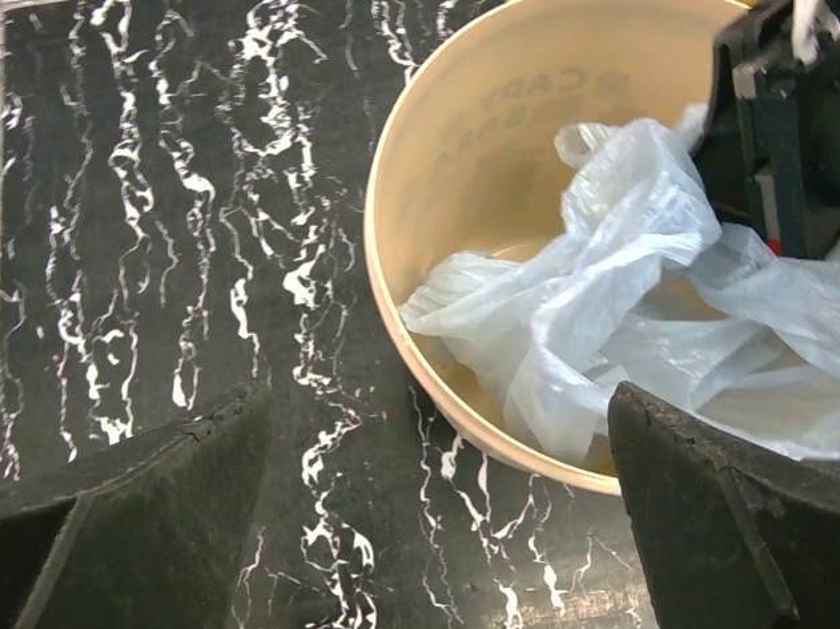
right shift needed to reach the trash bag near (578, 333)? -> Yep.
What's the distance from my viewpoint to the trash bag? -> 22.0 cm.
